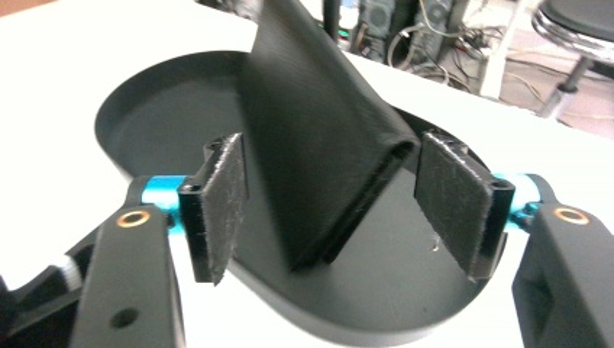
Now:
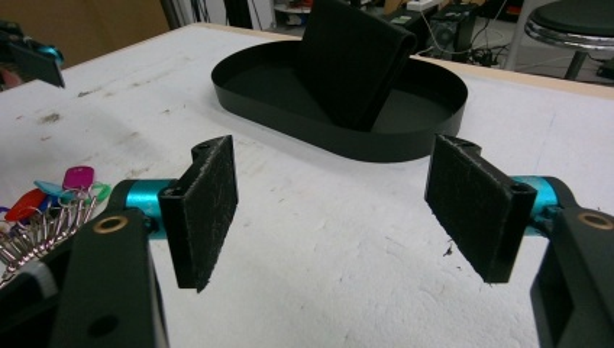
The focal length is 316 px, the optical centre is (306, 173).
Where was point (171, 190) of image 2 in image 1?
on the gripper
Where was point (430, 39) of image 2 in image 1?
[421, 15]
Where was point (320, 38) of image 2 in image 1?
[269, 66]
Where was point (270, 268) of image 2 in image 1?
out of view
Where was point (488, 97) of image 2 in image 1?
hidden
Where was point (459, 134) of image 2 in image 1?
hidden
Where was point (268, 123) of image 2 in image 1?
hidden
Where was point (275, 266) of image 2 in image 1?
out of view
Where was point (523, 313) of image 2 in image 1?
out of view
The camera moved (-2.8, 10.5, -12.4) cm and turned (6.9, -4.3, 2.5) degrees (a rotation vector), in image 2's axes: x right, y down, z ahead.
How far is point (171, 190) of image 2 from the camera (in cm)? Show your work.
Same point in image 1: it moves with the camera, so can't triangulate
Depth: about 7.5 cm
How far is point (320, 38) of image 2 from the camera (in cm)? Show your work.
Same point in image 1: (269, 66)
Lens distortion: small
Corrected for the turn = (269, 66) rotated by (-6.9, 4.3, -2.5) degrees = (290, 109)
Shift in y = 109 - 38 = 71 px
Pixels from centre = 109 - 173 = -64 px
Depth = (focal length * move down - pixels from centre * move ahead) / shift = (316 * 10.5 - (-64) * (-12.4)) / 71 = (3318 - 793.6) / 71 = 2524.4 / 71 = 35.6 cm
